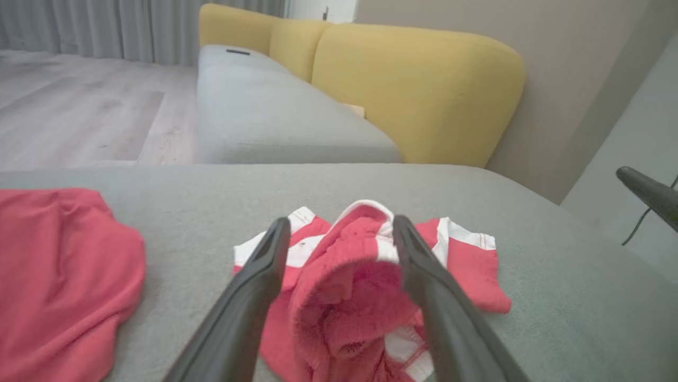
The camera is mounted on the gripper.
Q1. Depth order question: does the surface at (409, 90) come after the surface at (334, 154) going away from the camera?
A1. Yes.

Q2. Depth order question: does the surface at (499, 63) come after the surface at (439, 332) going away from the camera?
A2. Yes.

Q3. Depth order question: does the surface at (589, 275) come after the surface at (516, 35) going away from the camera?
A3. No.

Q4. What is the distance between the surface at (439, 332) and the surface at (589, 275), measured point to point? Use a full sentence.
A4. The estimated distance from the surface at (589, 275) to the surface at (439, 332) is 0.435 meters.

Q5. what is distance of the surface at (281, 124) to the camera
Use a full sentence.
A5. The camera depth at the surface at (281, 124) is 0.680 meters.

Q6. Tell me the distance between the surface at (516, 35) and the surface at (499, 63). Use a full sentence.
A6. The distance from the surface at (516, 35) to the surface at (499, 63) is 0.259 meters.

